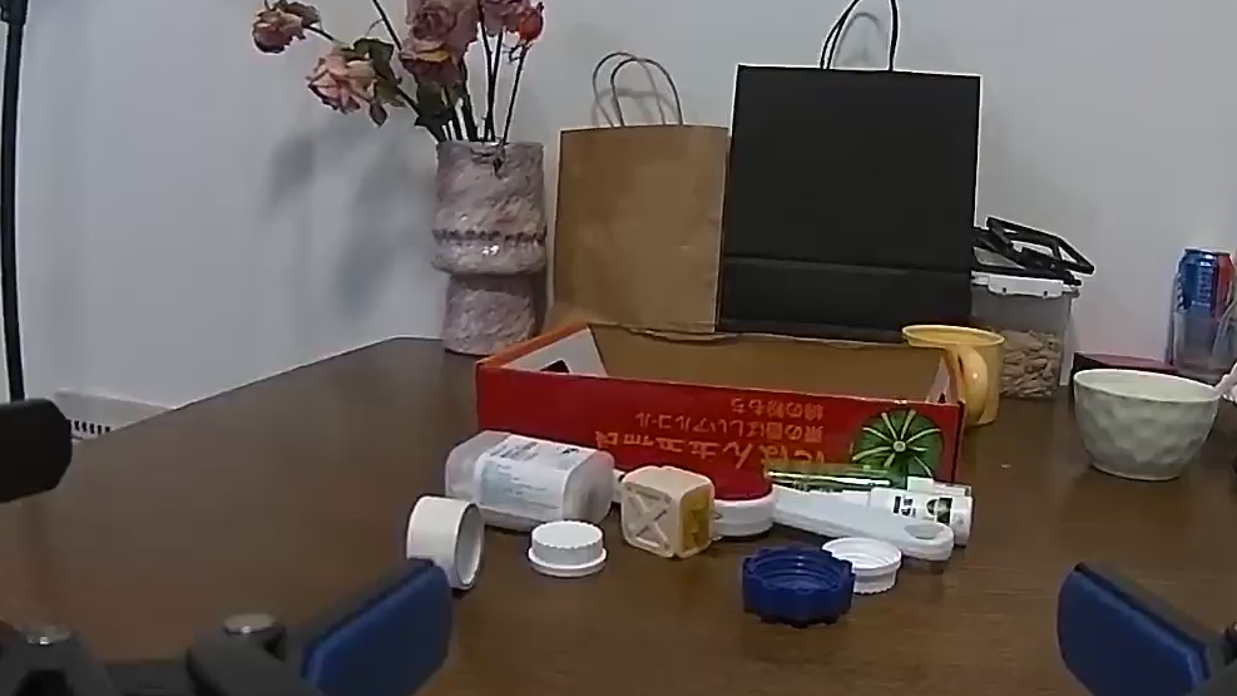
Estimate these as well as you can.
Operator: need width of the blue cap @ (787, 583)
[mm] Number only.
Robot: 52
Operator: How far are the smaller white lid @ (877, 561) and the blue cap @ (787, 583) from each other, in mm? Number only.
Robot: 59
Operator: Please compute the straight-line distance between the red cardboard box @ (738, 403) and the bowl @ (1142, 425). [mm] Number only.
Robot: 303
